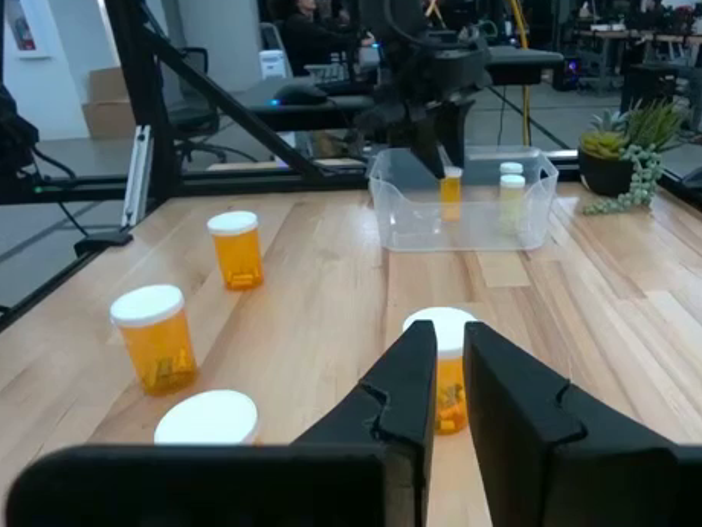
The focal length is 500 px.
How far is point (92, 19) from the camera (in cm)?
414.7
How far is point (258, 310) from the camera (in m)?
0.439
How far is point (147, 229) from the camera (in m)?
0.625
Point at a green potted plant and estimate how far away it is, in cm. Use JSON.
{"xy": [652, 122], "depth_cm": 63.2}
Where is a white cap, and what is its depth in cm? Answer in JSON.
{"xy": [212, 419], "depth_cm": 22.2}
